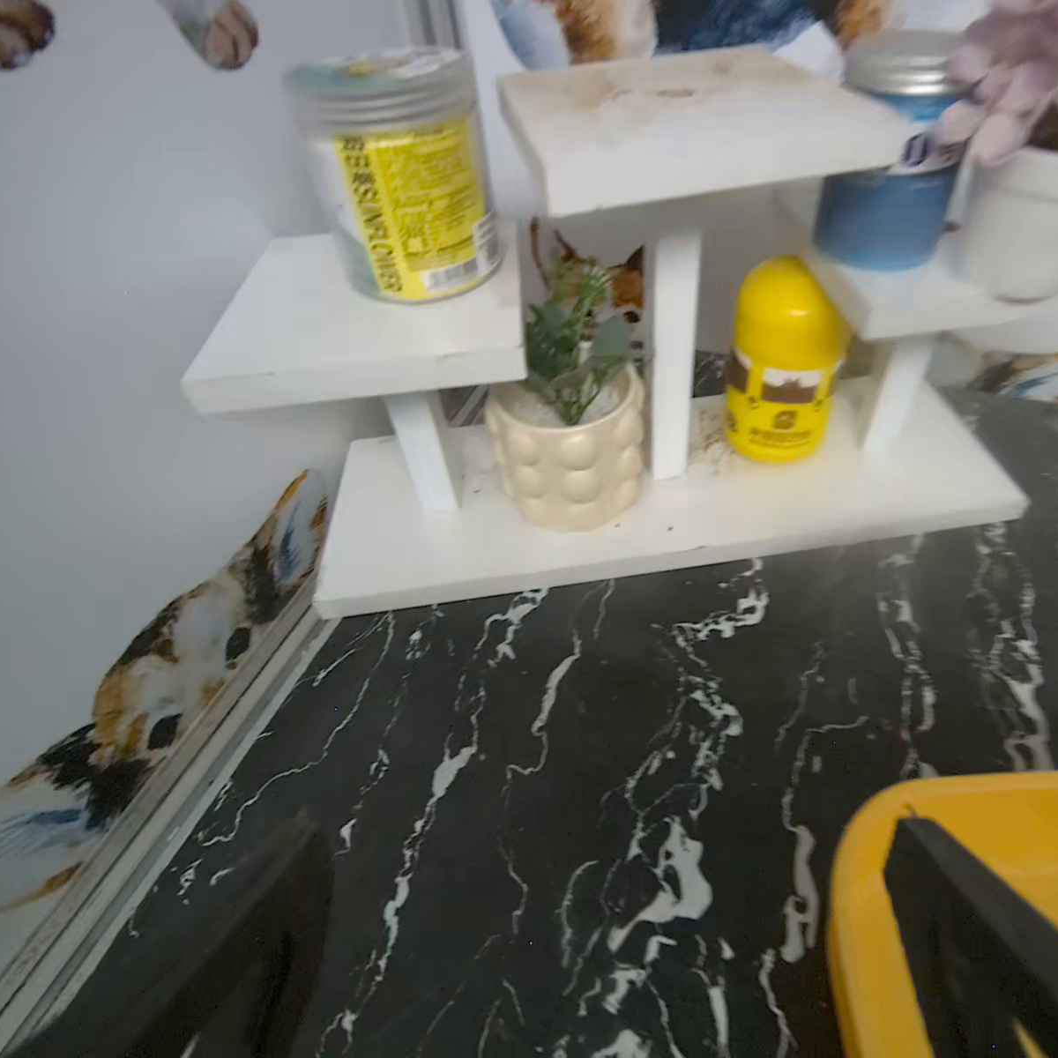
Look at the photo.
Q: Is the width of the yellow bottle above 90 mm?
(A) No
(B) Yes
A: (A)
Q: Roughly how long would you say the yellow bottle is?
(A) 179 mm
(B) 402 mm
(C) 119 mm
(D) 268 mm
A: (C)
Q: Depth of the yellow bottle from the viewer?
(A) 587 mm
(B) 347 mm
A: (B)
